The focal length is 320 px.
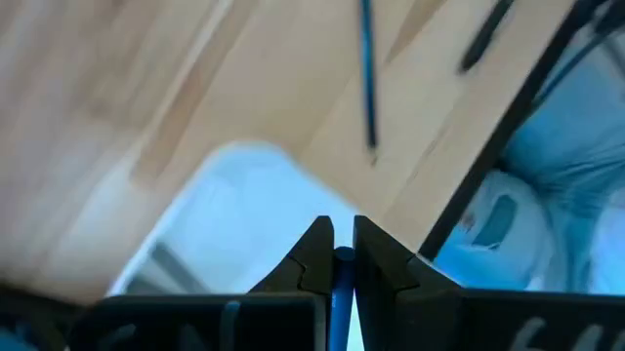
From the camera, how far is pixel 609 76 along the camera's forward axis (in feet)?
0.98

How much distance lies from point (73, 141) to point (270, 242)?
5.20 inches

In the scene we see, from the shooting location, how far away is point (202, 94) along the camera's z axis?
7.42 inches

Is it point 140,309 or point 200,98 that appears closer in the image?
point 140,309

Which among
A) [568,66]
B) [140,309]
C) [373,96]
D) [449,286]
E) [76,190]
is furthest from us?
[568,66]

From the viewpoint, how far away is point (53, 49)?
6.30 inches

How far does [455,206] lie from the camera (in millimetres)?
274

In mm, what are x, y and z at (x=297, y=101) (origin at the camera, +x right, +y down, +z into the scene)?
(-11, -50, 209)

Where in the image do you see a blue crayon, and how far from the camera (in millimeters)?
(342,284), 93 millimeters

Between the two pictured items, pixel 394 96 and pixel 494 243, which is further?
pixel 494 243

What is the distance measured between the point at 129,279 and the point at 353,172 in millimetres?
165

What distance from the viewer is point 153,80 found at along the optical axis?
17.8cm

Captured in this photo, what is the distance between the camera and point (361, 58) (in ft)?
0.71

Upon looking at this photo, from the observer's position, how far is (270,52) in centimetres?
19.6

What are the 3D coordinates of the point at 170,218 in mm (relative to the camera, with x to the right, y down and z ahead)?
(-91, 26, 199)

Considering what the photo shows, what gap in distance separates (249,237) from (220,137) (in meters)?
0.07

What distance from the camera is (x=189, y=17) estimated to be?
0.580 ft

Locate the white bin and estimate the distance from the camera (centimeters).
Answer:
(235, 214), 21.2 centimeters
